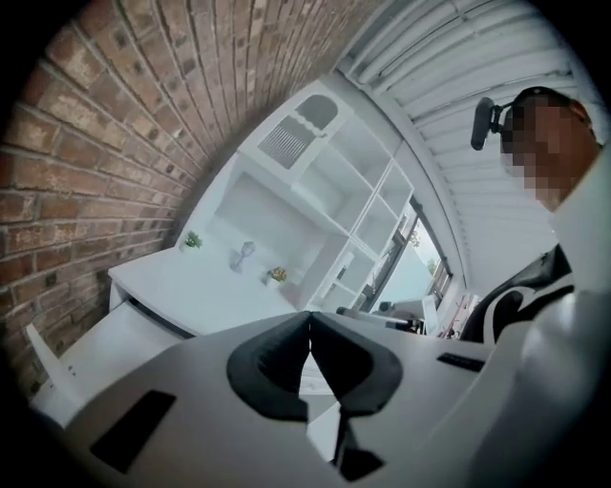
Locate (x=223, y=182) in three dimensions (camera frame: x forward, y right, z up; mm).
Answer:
(609, -405, 293)

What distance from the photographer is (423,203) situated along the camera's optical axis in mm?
1847

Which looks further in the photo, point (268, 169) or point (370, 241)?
point (370, 241)

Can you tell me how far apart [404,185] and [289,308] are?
1.160 metres

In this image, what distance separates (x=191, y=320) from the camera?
273 millimetres

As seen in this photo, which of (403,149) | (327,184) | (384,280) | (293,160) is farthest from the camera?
(384,280)

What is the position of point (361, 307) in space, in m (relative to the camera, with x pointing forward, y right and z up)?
(1.816, 0.737, -0.889)

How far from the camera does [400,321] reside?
6.07 inches

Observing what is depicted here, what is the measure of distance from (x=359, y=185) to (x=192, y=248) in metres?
0.953

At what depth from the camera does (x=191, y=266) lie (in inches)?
19.02

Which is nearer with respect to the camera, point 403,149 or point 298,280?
point 298,280

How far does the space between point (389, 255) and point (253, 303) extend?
1.869 metres

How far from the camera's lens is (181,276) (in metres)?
0.386

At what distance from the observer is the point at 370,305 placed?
174.0 centimetres

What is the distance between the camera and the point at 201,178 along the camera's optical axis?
2.038 ft

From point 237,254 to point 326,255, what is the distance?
54.3 centimetres

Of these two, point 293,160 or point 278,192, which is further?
point 278,192

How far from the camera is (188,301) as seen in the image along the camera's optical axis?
1.051 feet

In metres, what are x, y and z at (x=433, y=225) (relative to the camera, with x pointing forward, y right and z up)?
(2.079, 2.249, 0.314)

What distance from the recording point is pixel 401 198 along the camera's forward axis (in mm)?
947

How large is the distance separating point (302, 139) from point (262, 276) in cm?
80.3

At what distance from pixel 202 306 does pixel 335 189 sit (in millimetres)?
984

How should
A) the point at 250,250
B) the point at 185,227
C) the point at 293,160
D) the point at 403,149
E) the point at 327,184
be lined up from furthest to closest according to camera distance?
the point at 403,149
the point at 327,184
the point at 250,250
the point at 293,160
the point at 185,227
